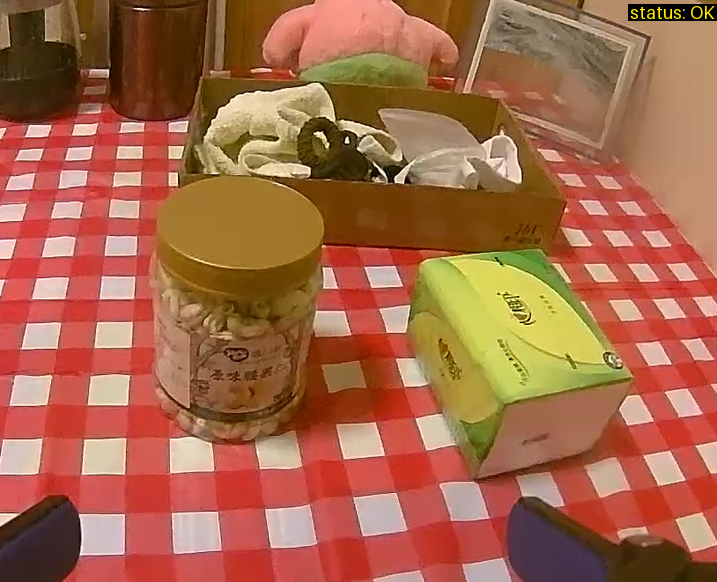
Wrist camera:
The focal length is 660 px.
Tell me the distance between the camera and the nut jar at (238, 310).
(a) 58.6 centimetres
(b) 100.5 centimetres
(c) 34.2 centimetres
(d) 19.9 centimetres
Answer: c
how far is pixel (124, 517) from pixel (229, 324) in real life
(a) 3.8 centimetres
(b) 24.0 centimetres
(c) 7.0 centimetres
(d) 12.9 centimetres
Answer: d
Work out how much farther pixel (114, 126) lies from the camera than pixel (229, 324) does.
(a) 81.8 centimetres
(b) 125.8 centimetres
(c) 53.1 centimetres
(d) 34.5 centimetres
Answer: d
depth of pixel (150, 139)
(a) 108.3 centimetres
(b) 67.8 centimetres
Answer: b
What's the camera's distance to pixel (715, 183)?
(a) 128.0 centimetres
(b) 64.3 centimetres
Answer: b
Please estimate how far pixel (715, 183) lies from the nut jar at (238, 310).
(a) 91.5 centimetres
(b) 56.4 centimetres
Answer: b
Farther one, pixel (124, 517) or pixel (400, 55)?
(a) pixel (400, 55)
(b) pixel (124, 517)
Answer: a
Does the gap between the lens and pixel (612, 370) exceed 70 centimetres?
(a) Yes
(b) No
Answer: b
